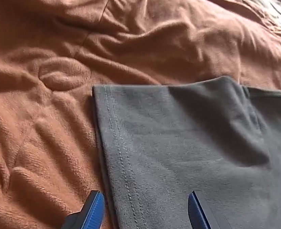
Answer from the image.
Of the pair pixel x=191, y=211 and pixel x=155, y=90, the one farther out is pixel x=155, y=90.
The range from the camera to pixel x=58, y=174 is 5.3 inches.
Along the camera's viewing axis, pixel x=123, y=64 is 8.7 inches out.
In this photo, of pixel x=0, y=209 and pixel x=170, y=98, the one closer to the camera is pixel x=0, y=209.
